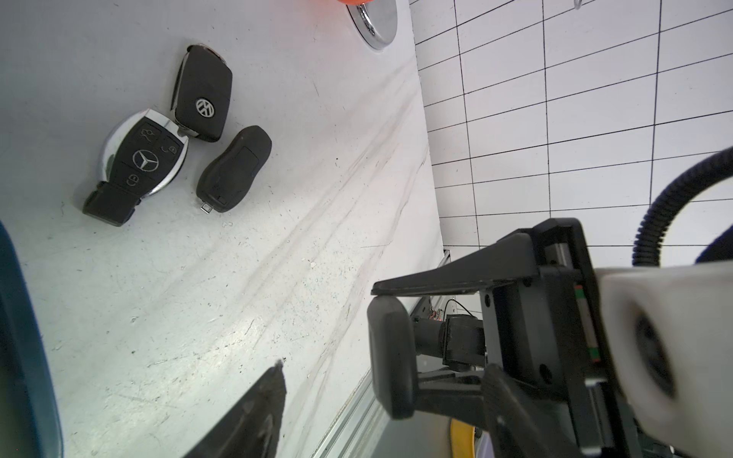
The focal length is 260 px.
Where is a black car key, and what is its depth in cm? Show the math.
Position in the image: (227, 177)
Opposite edges: (204, 210), (262, 129)
Span in pixels = √((262 - 204)² + (210 - 129)²) = 100 px
Real span ≈ 8.2 cm
Depth = focal length × real span / span in pixels = 260 × 8.2 / 100 = 21.3 cm
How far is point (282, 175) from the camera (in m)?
0.264
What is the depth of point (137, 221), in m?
0.171
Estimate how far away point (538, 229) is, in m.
0.123
